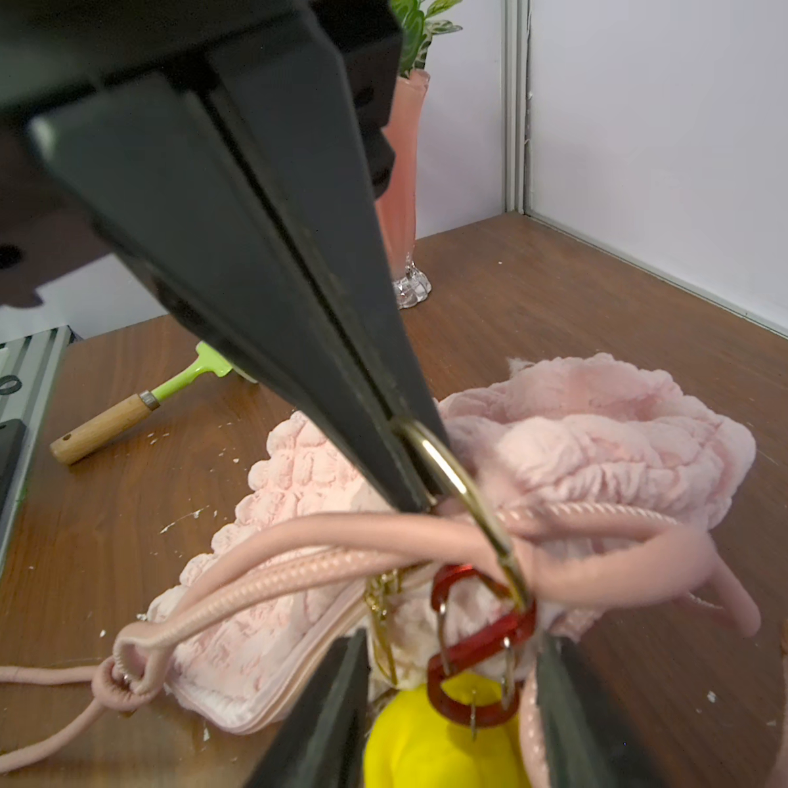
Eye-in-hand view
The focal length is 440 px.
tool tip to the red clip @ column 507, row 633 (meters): 0.016
